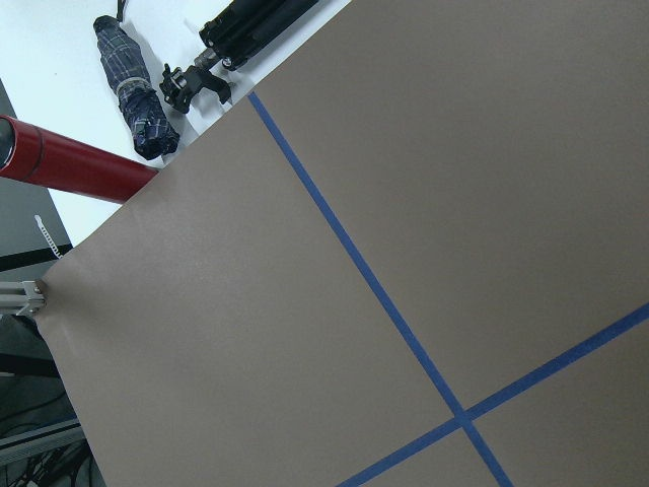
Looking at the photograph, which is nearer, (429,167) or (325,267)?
(429,167)

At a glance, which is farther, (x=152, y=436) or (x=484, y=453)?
(x=152, y=436)

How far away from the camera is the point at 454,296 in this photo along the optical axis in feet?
1.418

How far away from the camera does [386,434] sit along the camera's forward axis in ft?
1.456

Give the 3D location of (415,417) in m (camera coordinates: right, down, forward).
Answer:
(0.083, 0.158, 0.436)

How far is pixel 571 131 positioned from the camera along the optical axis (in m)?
0.409

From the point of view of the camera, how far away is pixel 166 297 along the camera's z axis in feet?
1.802

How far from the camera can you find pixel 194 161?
0.551m

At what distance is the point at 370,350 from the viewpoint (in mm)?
456

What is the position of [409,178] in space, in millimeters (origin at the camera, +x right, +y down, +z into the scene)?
(82, -66, 457)

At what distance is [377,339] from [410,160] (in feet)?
0.577

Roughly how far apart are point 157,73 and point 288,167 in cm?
34.6

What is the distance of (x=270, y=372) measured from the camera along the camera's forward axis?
49.3 centimetres

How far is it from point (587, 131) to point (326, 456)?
38.3 centimetres

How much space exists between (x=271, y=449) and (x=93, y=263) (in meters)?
0.321

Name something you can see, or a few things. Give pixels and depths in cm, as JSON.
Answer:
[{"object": "red cylinder", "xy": [70, 167], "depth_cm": 54.8}]

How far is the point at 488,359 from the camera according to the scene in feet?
1.368

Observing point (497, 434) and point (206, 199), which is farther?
point (206, 199)
